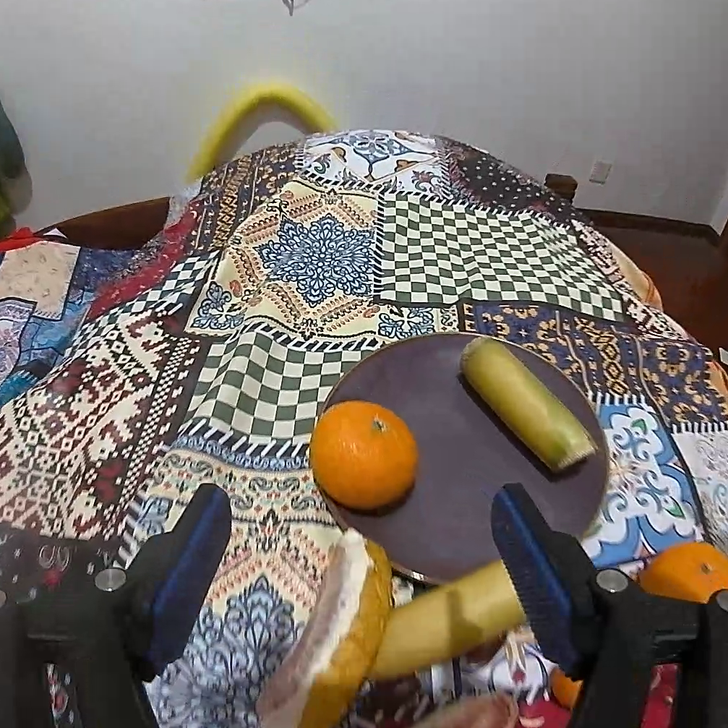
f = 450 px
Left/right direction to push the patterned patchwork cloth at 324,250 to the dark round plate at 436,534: right.
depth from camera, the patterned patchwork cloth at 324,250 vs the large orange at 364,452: farther
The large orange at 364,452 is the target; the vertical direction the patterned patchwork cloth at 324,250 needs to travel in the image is down.
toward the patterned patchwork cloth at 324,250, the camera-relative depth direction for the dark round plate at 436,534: farther
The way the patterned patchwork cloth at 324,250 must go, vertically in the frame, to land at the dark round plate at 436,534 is down.
